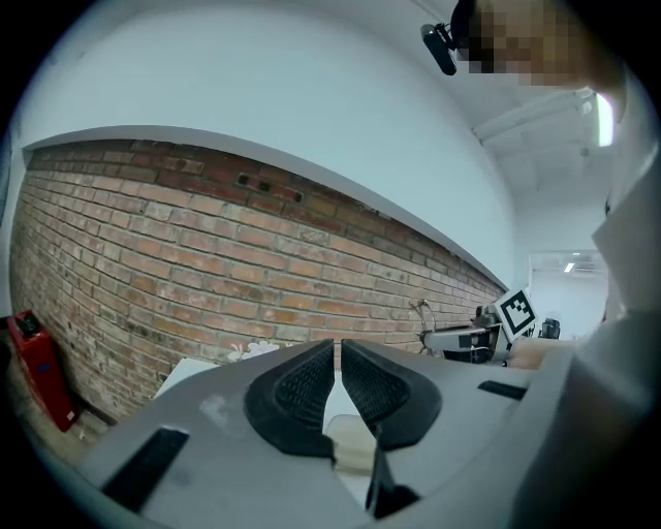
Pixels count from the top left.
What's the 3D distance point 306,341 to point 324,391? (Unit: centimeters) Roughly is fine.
The 3D distance between point 306,341 and point 324,391 comes to 48 centimetres.
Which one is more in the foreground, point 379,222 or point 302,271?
From the camera's viewpoint, the closer of point 379,222 and point 302,271 is point 302,271.
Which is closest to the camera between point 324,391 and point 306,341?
For point 324,391 versus point 306,341, closer to the camera is point 324,391.
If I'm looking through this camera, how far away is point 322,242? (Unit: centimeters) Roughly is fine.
Seen from the camera, point 322,242 lies at a depth of 54 centimetres.
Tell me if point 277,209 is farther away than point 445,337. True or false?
true
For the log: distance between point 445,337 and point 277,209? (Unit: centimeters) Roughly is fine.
A string stretched from point 445,337 to point 277,209 would measure 54 centimetres.
